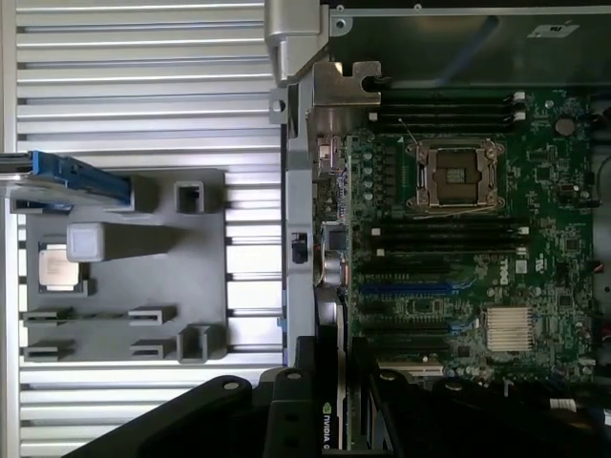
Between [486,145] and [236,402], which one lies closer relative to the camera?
[236,402]

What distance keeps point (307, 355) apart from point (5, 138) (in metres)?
0.461

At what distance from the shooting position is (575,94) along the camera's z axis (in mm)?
387

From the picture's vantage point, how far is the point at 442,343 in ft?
1.267

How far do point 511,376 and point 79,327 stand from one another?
0.462m

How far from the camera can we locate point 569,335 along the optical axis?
1.274ft

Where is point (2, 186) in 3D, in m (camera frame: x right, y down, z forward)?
(-0.232, -0.035, 0.284)

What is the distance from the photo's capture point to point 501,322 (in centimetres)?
38.2

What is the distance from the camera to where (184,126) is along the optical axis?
41.3cm

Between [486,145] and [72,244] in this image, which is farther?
[486,145]

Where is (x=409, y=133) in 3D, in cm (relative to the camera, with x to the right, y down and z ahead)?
(10.6, -10.3, 38.8)

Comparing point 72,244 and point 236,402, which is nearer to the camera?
point 236,402

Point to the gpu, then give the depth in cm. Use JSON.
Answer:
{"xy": [334, 424], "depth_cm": 15.4}

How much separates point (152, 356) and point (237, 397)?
32.7 cm

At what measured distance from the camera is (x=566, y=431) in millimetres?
85

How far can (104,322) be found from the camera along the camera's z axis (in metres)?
0.406

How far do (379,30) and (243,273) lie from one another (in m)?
0.267

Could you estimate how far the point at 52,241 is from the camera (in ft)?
1.301
